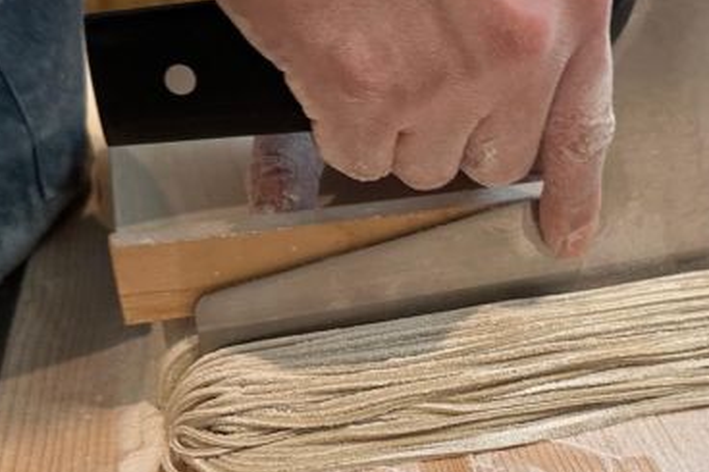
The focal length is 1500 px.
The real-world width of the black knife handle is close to 4 centimeters.
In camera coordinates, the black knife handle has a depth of 44 centimeters.
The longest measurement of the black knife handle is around 16 centimeters.
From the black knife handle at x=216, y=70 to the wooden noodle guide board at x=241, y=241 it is 6 centimeters.
